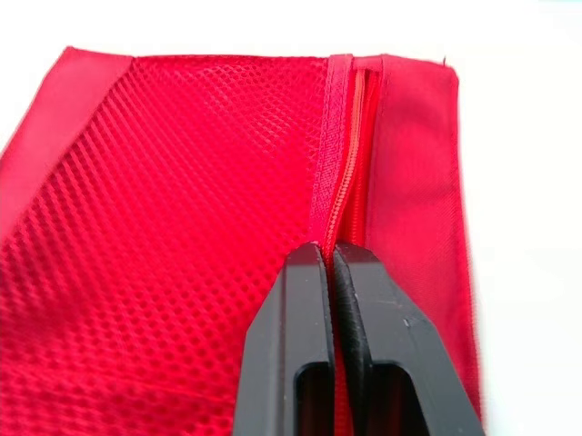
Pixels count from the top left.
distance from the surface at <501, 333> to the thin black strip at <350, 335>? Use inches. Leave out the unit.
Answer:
2.3
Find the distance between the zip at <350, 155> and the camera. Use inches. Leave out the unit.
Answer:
4.6
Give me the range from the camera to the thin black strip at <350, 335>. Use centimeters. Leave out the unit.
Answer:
6.7
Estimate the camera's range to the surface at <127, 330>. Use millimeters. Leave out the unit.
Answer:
104
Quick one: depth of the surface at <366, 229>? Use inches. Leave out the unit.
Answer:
4.3
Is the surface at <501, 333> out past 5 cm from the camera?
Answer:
yes
